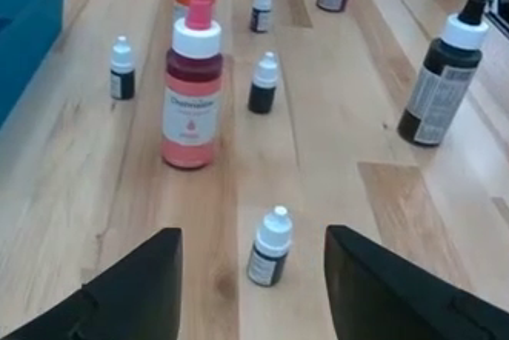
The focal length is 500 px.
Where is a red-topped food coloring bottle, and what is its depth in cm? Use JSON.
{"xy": [194, 74], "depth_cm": 29.2}
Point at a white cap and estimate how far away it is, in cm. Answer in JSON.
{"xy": [272, 242], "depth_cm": 25.2}
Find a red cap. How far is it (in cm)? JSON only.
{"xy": [200, 5], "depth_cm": 27.9}
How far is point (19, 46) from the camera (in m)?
0.35
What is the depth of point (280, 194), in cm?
32.9
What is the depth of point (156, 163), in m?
0.34
